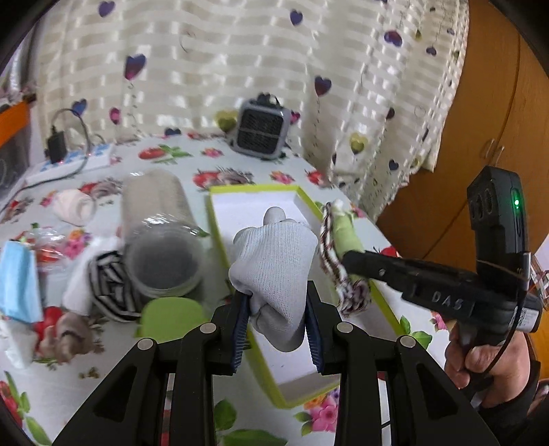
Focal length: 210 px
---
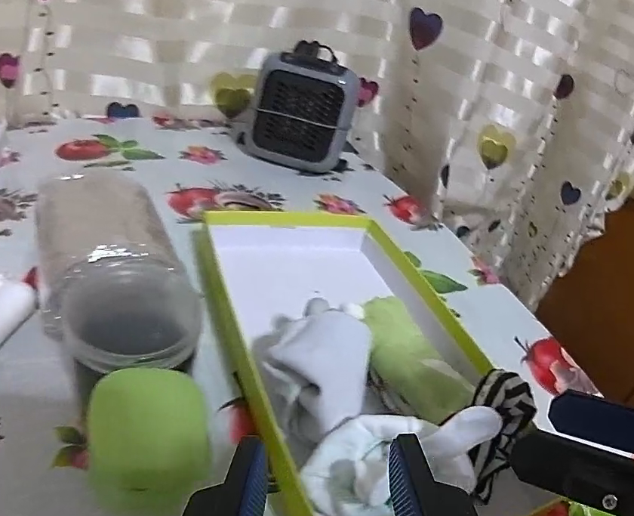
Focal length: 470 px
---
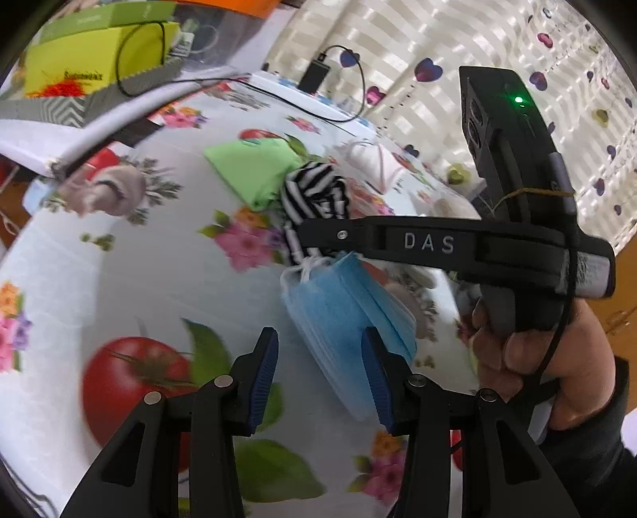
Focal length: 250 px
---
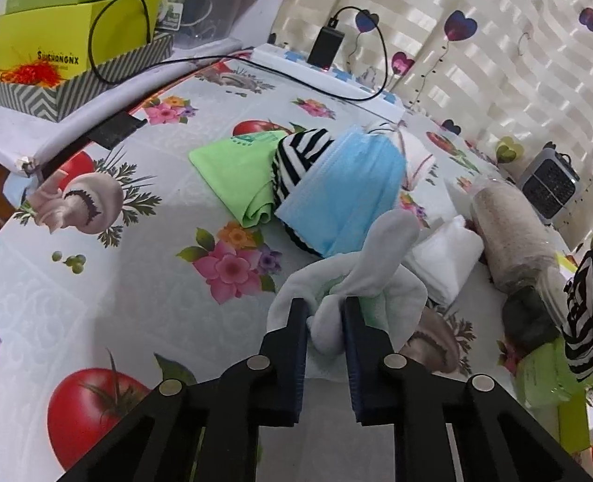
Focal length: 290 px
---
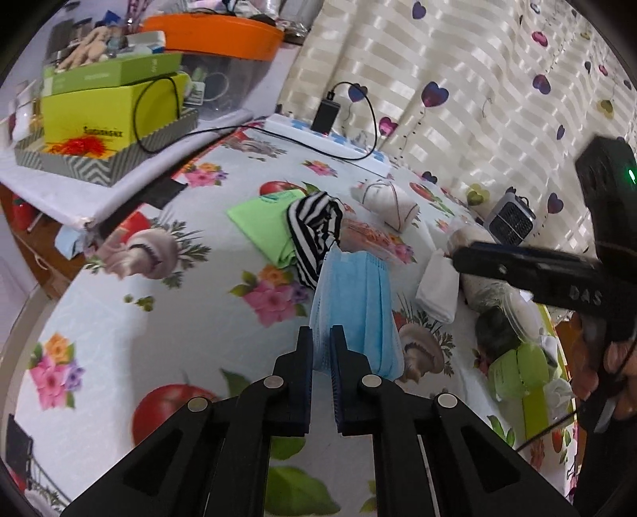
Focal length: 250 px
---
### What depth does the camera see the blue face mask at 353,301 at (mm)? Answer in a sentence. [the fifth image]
Its depth is about 135 mm.

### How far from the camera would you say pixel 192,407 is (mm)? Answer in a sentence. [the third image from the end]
The depth is 67 mm.

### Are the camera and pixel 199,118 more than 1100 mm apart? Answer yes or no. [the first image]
No

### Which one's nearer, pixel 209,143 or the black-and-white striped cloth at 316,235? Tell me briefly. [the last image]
The black-and-white striped cloth at 316,235.

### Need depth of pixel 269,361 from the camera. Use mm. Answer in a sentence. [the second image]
It's 222 mm away.

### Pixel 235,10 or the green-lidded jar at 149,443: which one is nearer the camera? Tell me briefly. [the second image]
The green-lidded jar at 149,443.

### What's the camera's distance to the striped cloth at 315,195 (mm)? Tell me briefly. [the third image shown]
Approximately 158 mm.

